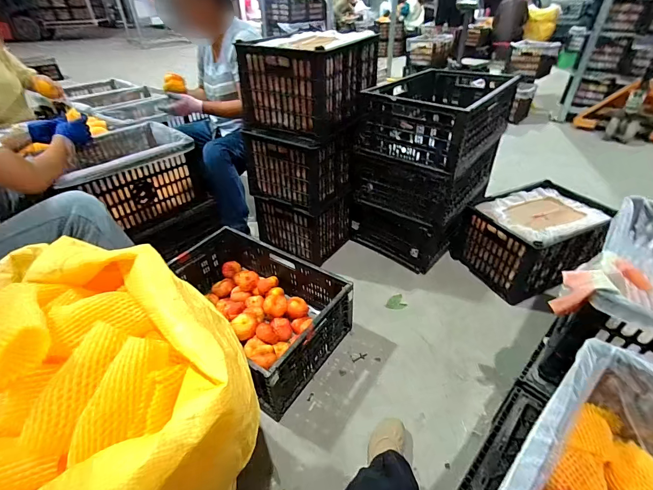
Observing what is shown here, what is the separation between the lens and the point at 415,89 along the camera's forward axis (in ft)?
5.751

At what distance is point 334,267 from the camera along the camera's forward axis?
5.701 ft

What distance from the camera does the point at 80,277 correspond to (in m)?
0.497

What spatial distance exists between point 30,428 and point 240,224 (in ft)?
4.553

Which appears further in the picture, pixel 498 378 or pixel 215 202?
pixel 215 202

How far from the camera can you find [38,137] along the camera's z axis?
4.285ft

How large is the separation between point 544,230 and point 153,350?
1306mm

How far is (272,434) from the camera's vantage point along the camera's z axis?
942 mm

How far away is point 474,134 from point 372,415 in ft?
3.218

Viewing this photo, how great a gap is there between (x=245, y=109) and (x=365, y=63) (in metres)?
0.506

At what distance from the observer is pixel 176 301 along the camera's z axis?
0.394m

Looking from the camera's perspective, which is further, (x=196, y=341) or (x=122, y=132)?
(x=122, y=132)

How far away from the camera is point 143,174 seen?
54.26 inches

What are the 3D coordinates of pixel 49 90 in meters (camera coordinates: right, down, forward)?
(-1.740, -0.973, 2.100)

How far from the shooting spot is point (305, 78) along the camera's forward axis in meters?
1.079

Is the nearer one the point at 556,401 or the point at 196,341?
the point at 196,341

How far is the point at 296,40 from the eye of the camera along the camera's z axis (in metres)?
1.296

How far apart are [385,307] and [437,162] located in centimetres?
57.7

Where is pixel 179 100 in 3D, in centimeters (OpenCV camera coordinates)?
(-64.2, -63.3, 146.1)

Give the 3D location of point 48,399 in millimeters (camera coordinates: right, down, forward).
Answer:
(-279, 156, 336)

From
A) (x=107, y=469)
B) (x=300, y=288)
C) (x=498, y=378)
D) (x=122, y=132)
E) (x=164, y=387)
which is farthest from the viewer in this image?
(x=122, y=132)

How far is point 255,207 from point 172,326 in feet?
4.208

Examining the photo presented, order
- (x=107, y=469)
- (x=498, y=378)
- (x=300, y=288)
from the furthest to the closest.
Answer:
(x=300, y=288)
(x=498, y=378)
(x=107, y=469)
